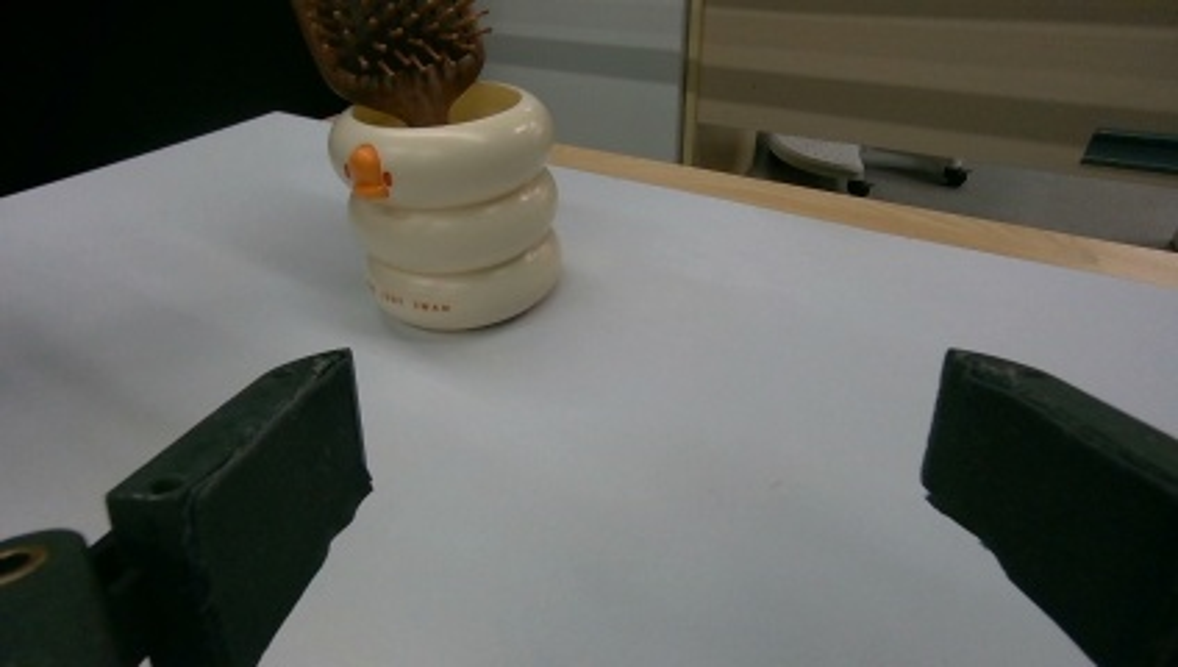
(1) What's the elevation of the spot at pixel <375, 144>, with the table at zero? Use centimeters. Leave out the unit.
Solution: 9.5
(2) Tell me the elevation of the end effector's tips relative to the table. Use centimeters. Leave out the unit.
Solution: 10.4
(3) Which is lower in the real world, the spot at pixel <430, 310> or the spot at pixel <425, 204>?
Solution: spot at pixel <430, 310>
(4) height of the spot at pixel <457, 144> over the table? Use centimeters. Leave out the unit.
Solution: 9.4
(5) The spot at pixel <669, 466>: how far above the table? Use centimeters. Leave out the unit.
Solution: 0.0
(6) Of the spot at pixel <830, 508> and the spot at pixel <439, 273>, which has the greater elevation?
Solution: spot at pixel <439, 273>
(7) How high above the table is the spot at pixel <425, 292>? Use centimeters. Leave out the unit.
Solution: 2.7
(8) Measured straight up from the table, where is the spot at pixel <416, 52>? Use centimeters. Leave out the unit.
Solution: 11.9
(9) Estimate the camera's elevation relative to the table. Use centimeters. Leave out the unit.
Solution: 17.6
